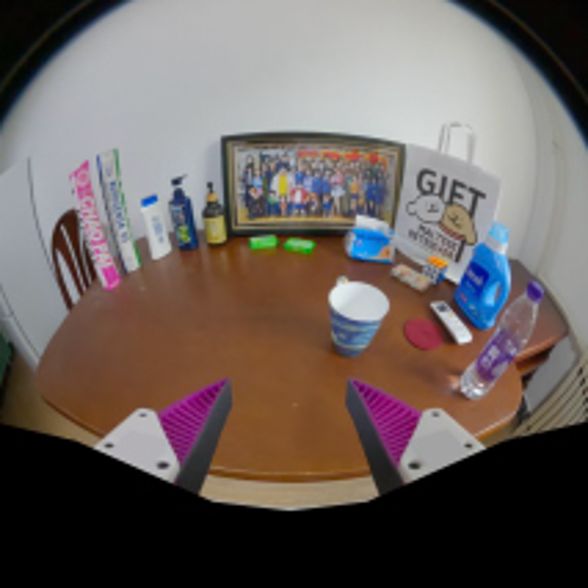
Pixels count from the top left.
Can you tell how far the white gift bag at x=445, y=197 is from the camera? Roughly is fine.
The white gift bag at x=445, y=197 lies at roughly 515 mm from the camera.
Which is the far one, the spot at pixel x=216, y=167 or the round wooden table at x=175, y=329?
For the spot at pixel x=216, y=167 versus the round wooden table at x=175, y=329, the deeper object is the spot at pixel x=216, y=167.
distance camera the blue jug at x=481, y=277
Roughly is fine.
The blue jug at x=481, y=277 appears at a camera distance of 425 mm.
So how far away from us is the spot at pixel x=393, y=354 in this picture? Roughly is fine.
The spot at pixel x=393, y=354 lies at roughly 412 mm from the camera.
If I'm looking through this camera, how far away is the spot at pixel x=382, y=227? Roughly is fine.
Relative to the camera, the spot at pixel x=382, y=227 sits at a depth of 628 mm.
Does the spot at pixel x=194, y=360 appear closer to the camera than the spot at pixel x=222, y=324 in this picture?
yep
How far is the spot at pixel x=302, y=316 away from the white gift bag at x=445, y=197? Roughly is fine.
Straight-line distance, the spot at pixel x=302, y=316 to the white gift bag at x=445, y=197: 498 mm.
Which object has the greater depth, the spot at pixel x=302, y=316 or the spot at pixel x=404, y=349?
Comparing how far the spot at pixel x=302, y=316 and the spot at pixel x=404, y=349 are from the camera, the farther is the spot at pixel x=302, y=316.
